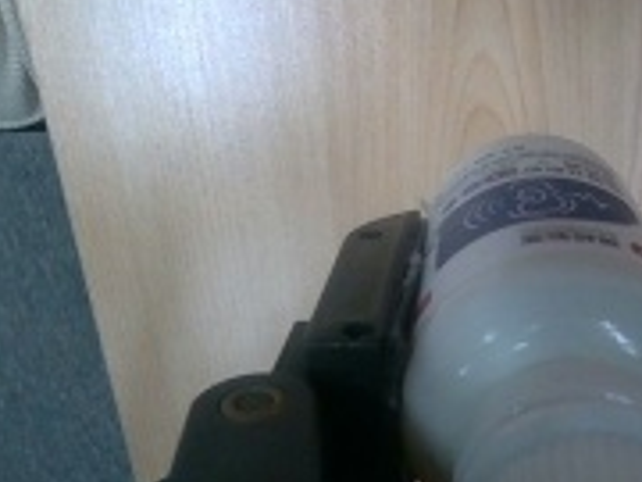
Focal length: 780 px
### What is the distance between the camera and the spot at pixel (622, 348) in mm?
approximately 68 mm

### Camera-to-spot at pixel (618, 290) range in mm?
approximately 71 mm

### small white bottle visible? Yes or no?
yes

